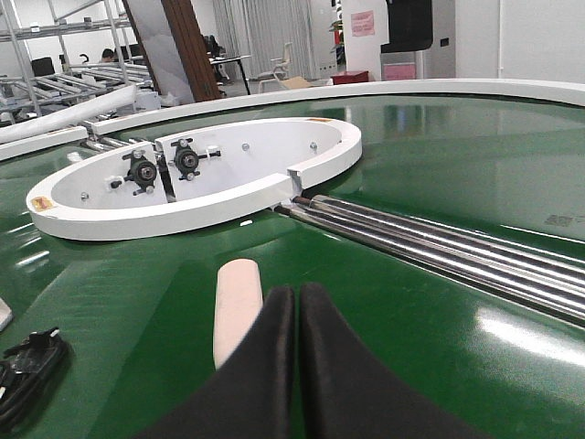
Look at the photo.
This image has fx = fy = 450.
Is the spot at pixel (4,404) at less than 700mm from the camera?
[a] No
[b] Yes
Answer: b
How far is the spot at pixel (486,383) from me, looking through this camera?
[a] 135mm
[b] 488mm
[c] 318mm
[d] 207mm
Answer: c
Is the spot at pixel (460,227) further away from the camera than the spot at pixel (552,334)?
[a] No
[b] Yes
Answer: b
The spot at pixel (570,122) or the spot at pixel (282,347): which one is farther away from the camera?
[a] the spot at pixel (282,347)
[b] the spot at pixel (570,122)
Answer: b
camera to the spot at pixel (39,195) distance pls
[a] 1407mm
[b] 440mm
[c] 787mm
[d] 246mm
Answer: c
